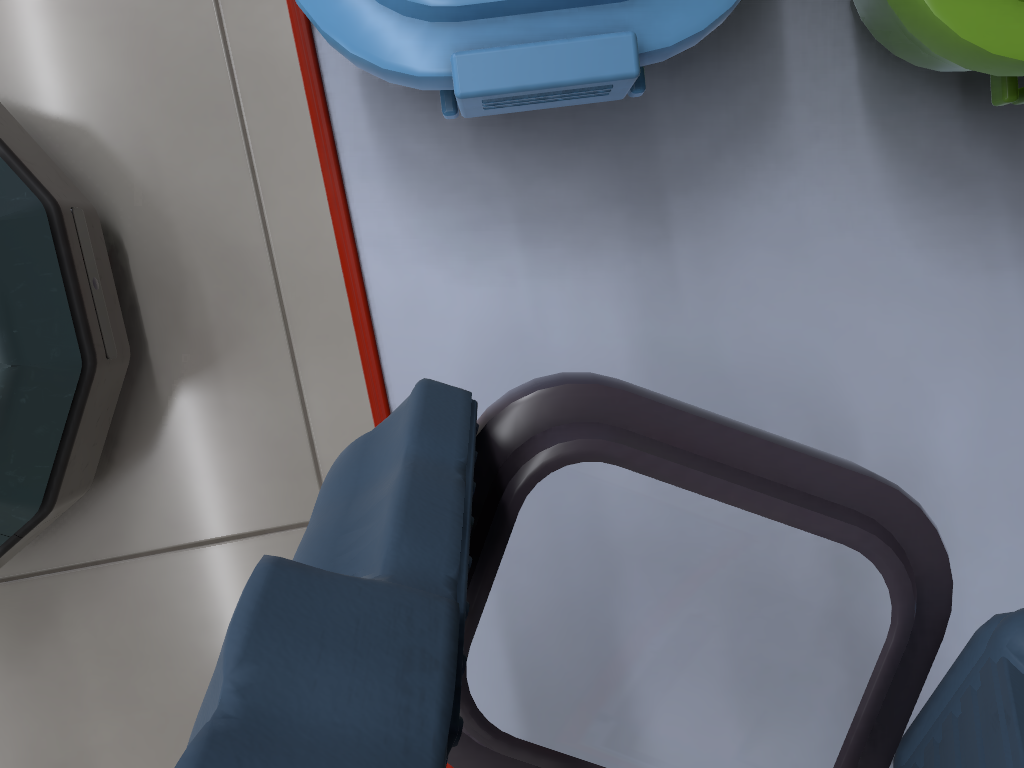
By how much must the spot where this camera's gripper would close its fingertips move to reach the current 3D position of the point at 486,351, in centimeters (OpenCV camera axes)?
(0.3, -2.3, 8.2)

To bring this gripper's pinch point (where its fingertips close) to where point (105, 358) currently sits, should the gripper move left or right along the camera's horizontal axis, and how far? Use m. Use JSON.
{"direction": "left", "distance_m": 0.359}

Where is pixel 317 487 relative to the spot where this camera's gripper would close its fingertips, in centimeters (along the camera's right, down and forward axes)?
(-19.3, 9.2, 86.2)

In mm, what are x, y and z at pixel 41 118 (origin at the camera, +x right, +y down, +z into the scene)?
(-467, -263, 966)

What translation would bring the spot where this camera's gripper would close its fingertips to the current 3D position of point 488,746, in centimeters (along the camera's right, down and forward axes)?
(0.6, 3.9, -0.3)

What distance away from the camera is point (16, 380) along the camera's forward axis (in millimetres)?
810

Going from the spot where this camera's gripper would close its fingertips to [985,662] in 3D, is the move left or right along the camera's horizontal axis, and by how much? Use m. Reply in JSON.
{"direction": "right", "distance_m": 0.076}

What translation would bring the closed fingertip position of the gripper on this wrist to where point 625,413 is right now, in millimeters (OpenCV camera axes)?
(26, -11, -5)

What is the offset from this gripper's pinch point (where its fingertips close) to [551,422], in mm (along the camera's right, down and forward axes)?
(15, -10, -5)

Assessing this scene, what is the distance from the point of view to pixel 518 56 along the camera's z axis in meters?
0.18

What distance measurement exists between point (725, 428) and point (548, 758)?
56mm

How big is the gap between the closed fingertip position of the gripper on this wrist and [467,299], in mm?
88

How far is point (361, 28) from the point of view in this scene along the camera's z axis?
179 millimetres

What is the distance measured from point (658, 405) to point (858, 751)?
0.198 ft

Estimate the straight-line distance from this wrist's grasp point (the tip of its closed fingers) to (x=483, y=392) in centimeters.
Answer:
8.4

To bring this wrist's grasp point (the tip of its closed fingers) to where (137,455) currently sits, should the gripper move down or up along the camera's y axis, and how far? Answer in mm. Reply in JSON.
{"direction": "down", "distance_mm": 58}

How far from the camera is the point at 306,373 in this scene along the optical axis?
996 millimetres

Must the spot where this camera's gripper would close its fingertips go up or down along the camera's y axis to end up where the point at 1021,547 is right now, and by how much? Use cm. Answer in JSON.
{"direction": "down", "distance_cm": 2.4}

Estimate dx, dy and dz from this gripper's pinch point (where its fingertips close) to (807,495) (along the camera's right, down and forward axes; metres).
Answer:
(0.054, 0.001, -0.004)

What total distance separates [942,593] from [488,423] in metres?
0.07
